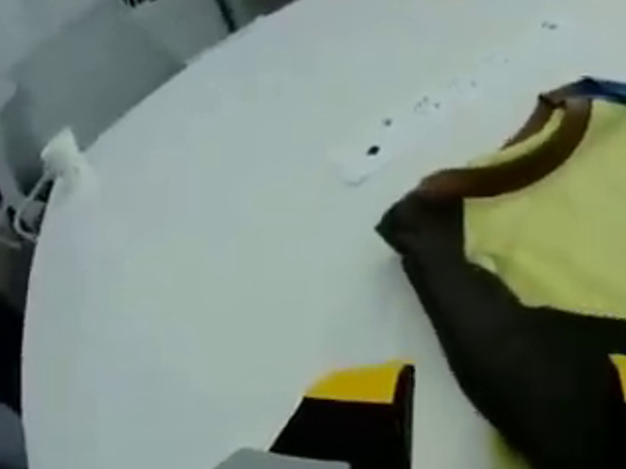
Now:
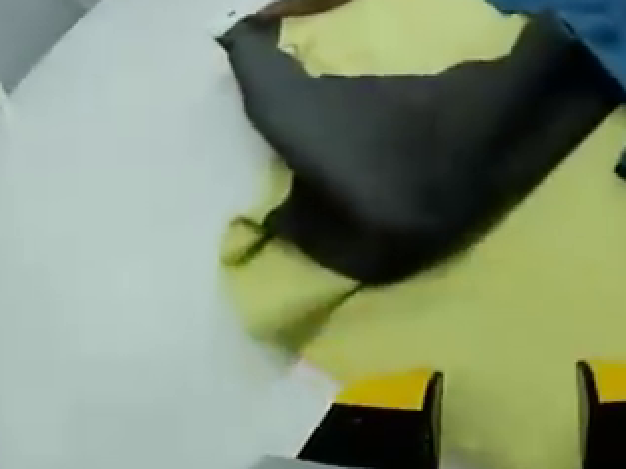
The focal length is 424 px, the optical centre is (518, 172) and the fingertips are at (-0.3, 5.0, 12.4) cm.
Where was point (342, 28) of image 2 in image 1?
[549, 226]
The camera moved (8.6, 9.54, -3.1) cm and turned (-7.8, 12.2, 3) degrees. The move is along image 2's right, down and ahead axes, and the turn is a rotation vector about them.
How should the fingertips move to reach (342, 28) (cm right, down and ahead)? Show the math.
Same point in image 1: (549, 226)
Lens distortion: too large to triangulate
Depth by eye: about 25.8 cm
Right of the camera: about -11.9 cm
Down from the camera: about -9.7 cm
From the fingertips = (right, down, depth) - fingertips = (-11.9, -9.7, 25.8) - (-0.3, 5.0, 12.4) = (-11.6, -14.7, 13.4) cm
Is that point where the fingertips would close? no
